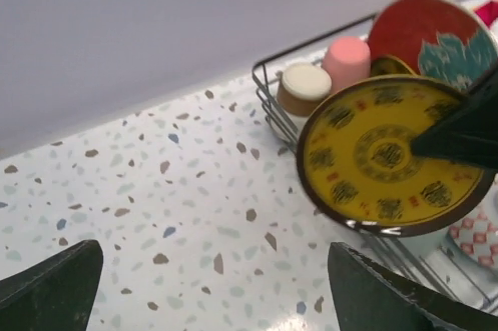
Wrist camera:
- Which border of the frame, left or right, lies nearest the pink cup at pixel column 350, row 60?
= right
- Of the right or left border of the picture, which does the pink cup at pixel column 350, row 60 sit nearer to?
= right
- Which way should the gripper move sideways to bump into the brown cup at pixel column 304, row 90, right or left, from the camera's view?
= right
